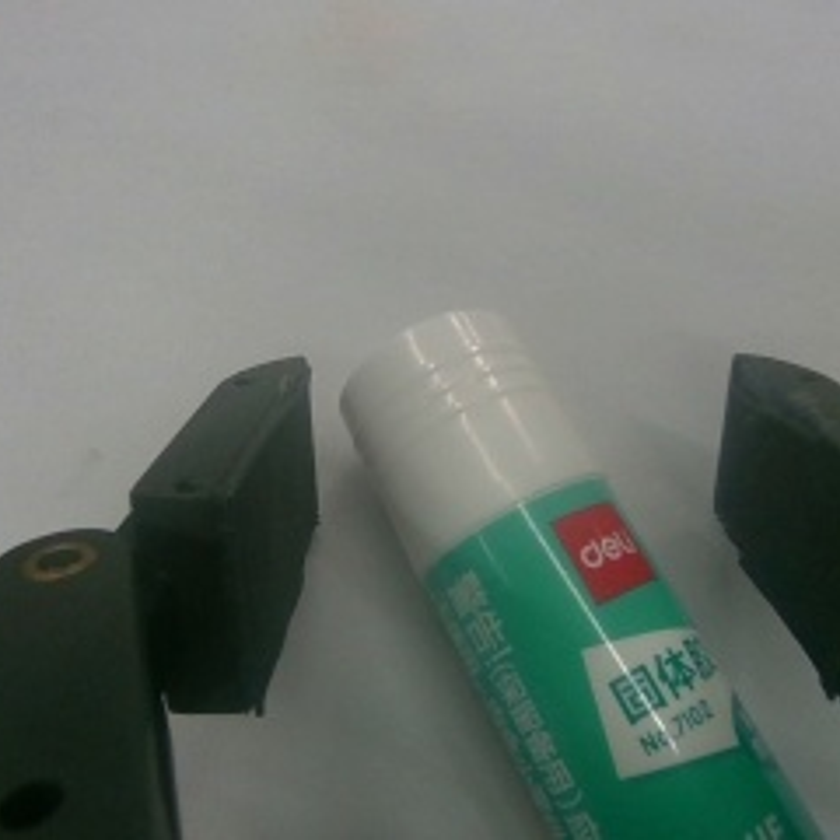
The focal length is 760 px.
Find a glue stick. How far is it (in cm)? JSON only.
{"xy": [642, 761], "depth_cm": 7.2}
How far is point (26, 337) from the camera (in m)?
0.118
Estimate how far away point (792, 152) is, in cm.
13.9
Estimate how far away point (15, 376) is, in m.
0.115
